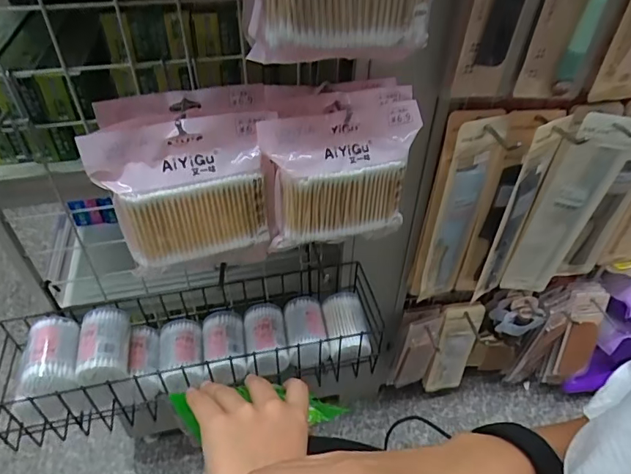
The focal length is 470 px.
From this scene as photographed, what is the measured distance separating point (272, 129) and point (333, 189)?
0.074m

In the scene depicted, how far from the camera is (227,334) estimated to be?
1.992 feet

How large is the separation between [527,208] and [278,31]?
418 mm

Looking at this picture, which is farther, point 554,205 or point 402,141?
point 554,205

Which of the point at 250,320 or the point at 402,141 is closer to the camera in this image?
the point at 402,141

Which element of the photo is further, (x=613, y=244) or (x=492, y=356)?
(x=492, y=356)

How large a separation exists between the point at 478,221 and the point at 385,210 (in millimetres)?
215

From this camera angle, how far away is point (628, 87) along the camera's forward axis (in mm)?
501

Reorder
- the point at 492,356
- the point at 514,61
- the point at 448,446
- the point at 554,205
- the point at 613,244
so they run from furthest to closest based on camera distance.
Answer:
1. the point at 492,356
2. the point at 613,244
3. the point at 554,205
4. the point at 514,61
5. the point at 448,446

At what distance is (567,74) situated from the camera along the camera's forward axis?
17.98 inches

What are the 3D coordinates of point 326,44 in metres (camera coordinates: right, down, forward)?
(0.008, -0.130, 0.317)

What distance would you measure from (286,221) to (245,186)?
2.16 inches

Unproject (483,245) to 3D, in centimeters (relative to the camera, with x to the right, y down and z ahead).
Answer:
(23.1, 1.2, 63.7)

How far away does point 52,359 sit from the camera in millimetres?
534

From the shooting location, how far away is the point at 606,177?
53.9 cm

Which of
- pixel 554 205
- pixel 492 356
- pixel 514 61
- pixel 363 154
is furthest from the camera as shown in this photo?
pixel 492 356

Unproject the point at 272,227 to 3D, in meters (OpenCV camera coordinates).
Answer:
(-0.040, -0.009, 0.448)

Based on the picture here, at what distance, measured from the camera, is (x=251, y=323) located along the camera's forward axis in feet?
2.058

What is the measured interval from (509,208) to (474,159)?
97 mm

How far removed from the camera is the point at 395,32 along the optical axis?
12.66 inches

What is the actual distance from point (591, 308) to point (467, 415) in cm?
29.7

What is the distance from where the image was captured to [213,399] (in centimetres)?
34.8

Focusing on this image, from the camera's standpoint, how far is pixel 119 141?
354 mm
